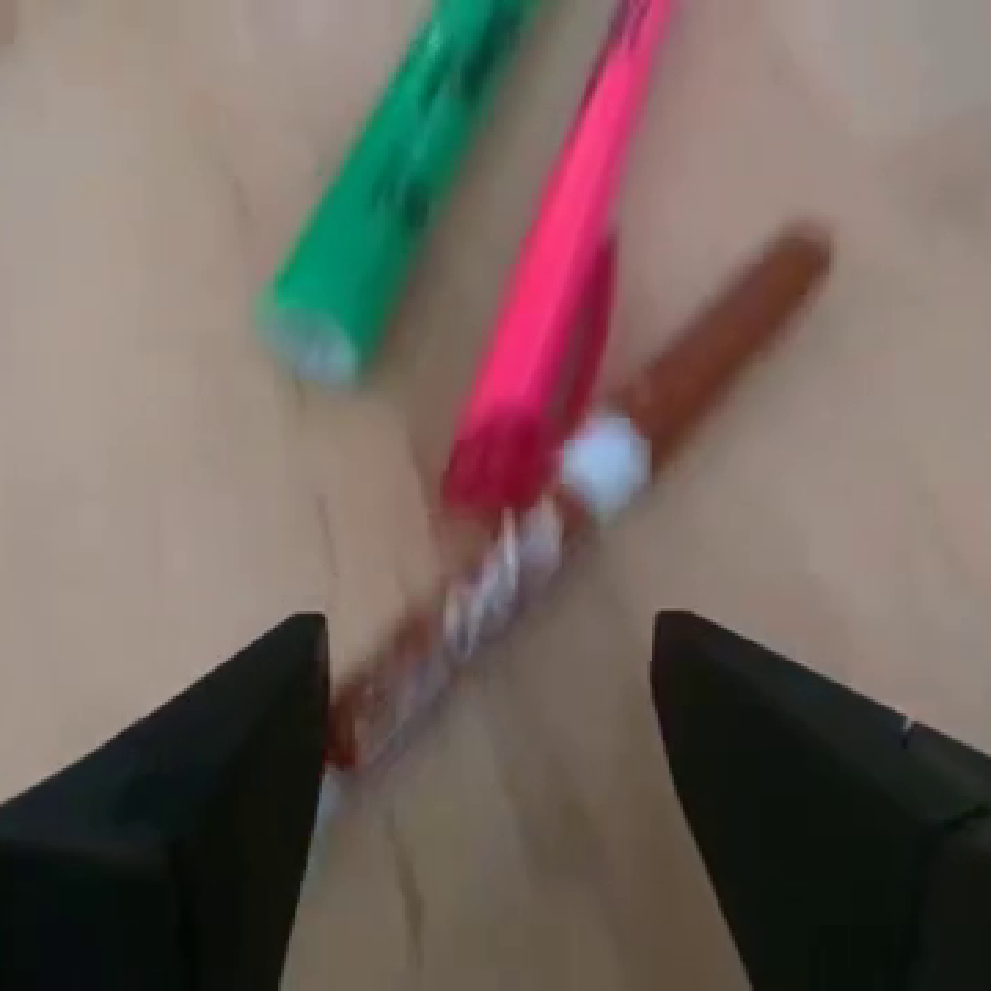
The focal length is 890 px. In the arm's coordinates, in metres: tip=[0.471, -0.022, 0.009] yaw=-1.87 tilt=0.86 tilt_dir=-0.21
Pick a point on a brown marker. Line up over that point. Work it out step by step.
Brown marker: pixel (590, 480)
Going straight down, the gripper lands at: (502, 682)
Offset right in the image ≈ 0.013 m
Offset up in the image ≈ 0.025 m
Image right, in the arm's axes = (cos(yaw), sin(yaw)) = (cos(-1.87), sin(-1.87)) = (-0.295, -0.956)
Image up, in the arm's axes = (-sin(yaw), cos(yaw)) = (0.956, -0.295)
Move = offset right × image right + offset up × image up = 0.013 × (-0.295, -0.956) + 0.025 × (0.956, -0.295) = (0.020, -0.020) m
Target = tip + move = (0.471, -0.022) + (0.020, -0.020) = (0.491, -0.042) m
Distance to move = √(0.020² + (-0.020)²) = 0.028 m
Lined up before moving (within 0.02 m)? 0.028 ≥ 0.02, so no
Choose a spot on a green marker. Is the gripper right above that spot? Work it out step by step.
Green marker: pixel (397, 177)
Going straight down, the gripper lands at: (502, 682)
Offset right in the image ≈ -0.013 m
Offset up in the image ≈ 0.076 m
Image right, in the arm's axes = (cos(yaw), sin(yaw)) = (cos(-1.87), sin(-1.87)) = (-0.295, -0.956)
Image up, in the arm's axes = (-sin(yaw), cos(yaw)) = (0.956, -0.295)
Move = offset right × image right + offset up × image up = -0.013 × (-0.295, -0.956) + 0.076 × (0.956, -0.295) = (0.076, -0.010) m
Target = tip + move = (0.471, -0.022) + (0.076, -0.010) = (0.547, -0.032) m
Distance to move = √(0.076² + (-0.010)²) = 0.077 m
Lined up (within 0.02 m)? 0.077 ≥ 0.02, so no
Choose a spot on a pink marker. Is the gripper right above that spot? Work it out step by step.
Pink marker: pixel (562, 262)
Going straight down, the gripper lands at: (502, 682)
Offset right in the image ≈ 0.012 m
Offset up in the image ≈ 0.056 m
Image right, in the arm's axes = (cos(yaw), sin(yaw)) = (cos(-1.87), sin(-1.87)) = (-0.295, -0.956)
Image up, in the arm's axes = (-sin(yaw), cos(yaw)) = (0.956, -0.295)
Move = offset right × image right + offset up × image up = 0.012 × (-0.295, -0.956) + 0.056 × (0.956, -0.295) = (0.050, -0.028) m
Target = tip + move = (0.471, -0.022) + (0.050, -0.028) = (0.521, -0.050) m
Distance to move = √(0.050² + (-0.028)²) = 0.057 m
Lined up (within 0.02 m)? 0.057 ≥ 0.02, so no
